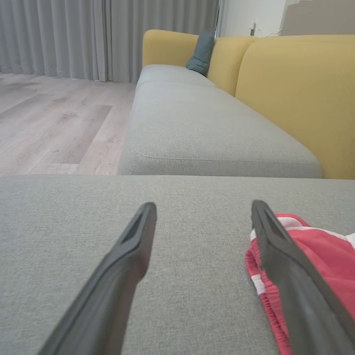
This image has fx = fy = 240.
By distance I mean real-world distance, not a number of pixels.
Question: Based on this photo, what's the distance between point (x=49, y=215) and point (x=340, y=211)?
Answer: roughly 40.4cm

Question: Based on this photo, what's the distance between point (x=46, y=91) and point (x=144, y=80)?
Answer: roughly 150.3cm

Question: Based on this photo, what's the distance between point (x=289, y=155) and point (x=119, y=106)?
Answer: roughly 194.9cm

